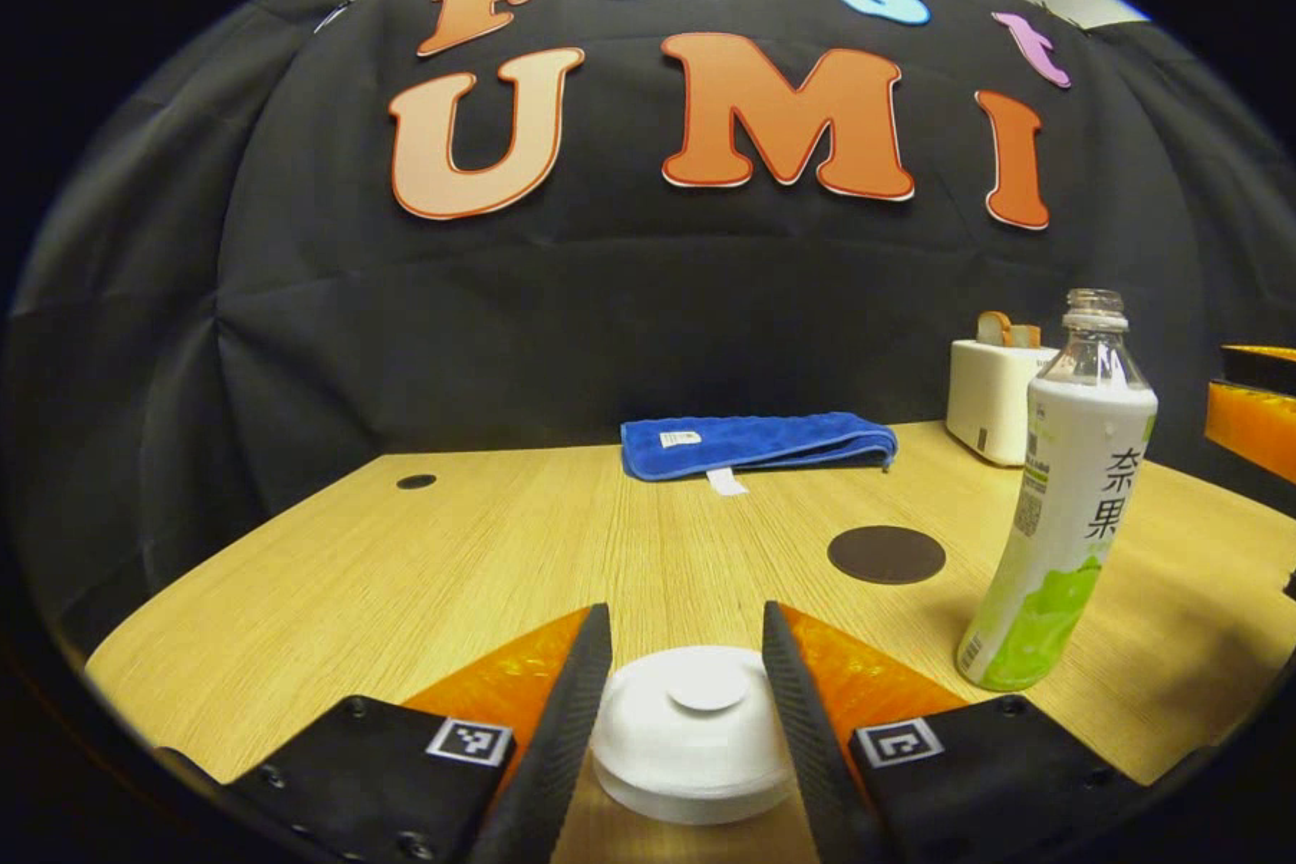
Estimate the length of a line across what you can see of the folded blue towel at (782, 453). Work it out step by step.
Real span ≈ 34.9 cm
Edges: (621, 459), (897, 449)
Span in pixels = √((897 − 621)² + (459 − 449)²) = 276 px
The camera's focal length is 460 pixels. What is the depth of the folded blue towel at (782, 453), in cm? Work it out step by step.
Distance from the camera = focal length × real span ÷ span in pixels = 460 × 34.9 ÷ 276 = 58.2 cm
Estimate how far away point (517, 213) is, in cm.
54.5
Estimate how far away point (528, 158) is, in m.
0.515
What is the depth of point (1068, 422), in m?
0.125
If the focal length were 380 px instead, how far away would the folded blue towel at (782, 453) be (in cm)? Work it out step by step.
Distance from the camera = focal length × real span ÷ span in pixels = 380 × 34.9 ÷ 276 = 48.1 cm
